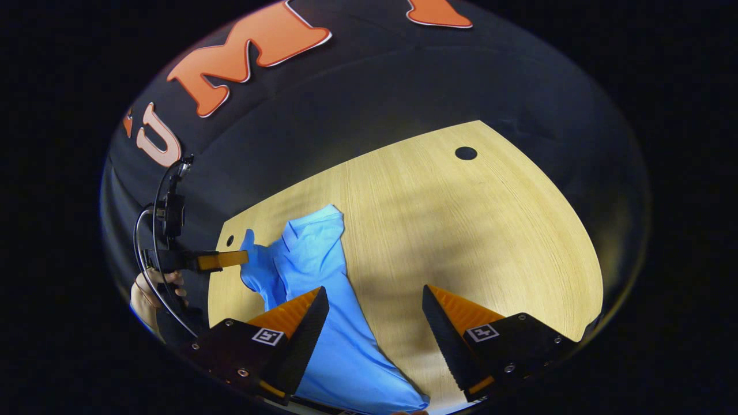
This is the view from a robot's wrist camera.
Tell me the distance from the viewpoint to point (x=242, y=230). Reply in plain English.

About 56.6 cm from the camera.

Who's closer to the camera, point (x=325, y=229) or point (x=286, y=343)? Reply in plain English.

Point (x=286, y=343) is the nearer one.

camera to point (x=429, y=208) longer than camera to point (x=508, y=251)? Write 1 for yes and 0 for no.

1

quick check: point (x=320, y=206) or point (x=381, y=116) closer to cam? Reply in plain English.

Looks like point (x=381, y=116).

